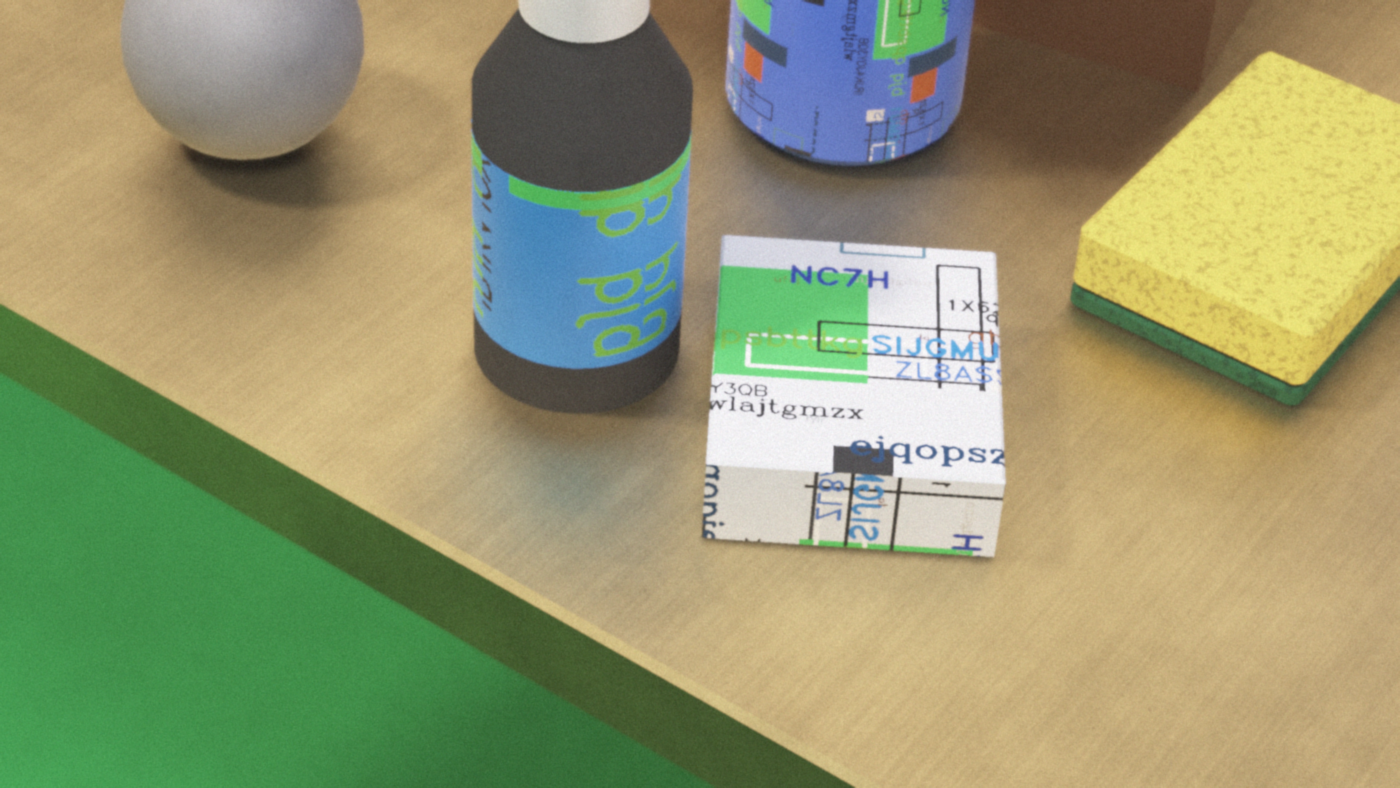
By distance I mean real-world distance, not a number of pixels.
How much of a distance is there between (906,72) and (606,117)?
135 millimetres

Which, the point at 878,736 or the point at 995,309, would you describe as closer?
the point at 878,736

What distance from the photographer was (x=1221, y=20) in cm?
82.7

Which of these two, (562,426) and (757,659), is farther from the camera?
(562,426)

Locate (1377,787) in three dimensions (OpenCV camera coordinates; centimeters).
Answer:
(14.9, 8.6, 63.9)

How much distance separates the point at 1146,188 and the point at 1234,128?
38 millimetres

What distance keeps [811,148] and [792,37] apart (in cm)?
3.5

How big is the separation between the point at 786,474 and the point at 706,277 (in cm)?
10.2

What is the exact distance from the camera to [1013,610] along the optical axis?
674mm

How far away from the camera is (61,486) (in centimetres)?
164.5

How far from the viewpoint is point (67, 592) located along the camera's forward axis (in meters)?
1.584

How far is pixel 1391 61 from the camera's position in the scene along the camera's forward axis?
846mm

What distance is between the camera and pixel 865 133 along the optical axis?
30.82 inches

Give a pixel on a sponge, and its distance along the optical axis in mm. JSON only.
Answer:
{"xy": [1256, 231], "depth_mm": 742}

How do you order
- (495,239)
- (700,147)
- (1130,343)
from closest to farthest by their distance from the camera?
(495,239) < (1130,343) < (700,147)

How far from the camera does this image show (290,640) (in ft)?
5.134

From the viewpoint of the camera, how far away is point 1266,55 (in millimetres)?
800

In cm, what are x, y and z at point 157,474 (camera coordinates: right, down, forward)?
(-30.8, 4.6, 165.6)
